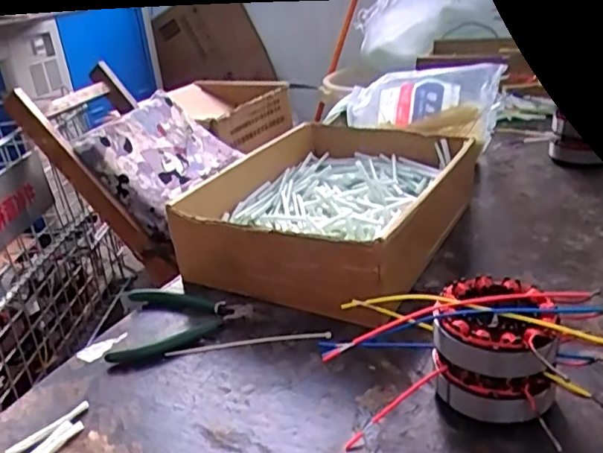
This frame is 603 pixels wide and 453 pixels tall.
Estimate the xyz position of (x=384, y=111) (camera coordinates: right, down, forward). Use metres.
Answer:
(0.120, -0.167, 0.855)

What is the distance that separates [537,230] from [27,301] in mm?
939

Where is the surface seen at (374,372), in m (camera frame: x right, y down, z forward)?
(0.060, 0.120, 0.484)

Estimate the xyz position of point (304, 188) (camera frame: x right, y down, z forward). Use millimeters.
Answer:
(3, -47, 737)

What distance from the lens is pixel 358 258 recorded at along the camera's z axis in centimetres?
49.4

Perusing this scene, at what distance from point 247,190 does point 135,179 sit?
552 mm

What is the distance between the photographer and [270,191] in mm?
733

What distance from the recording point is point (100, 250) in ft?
4.700

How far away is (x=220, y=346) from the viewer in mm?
533

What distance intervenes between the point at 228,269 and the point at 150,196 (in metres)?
0.662

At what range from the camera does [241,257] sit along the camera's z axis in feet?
1.902

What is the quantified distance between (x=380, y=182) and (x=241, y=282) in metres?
0.224

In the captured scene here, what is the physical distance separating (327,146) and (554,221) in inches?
12.03

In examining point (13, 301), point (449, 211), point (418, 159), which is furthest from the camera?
point (13, 301)

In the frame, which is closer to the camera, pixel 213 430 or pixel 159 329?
pixel 213 430

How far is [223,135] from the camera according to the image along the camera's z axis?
5.222 feet

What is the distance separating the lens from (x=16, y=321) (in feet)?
3.564

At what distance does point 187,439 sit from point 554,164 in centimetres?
67.1

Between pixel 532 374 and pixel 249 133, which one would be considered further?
pixel 249 133

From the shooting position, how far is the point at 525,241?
26.27 inches

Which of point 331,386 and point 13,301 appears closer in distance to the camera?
point 331,386

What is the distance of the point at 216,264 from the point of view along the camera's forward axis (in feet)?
2.004

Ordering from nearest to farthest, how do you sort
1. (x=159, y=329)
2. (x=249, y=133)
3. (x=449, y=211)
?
(x=159, y=329) < (x=449, y=211) < (x=249, y=133)
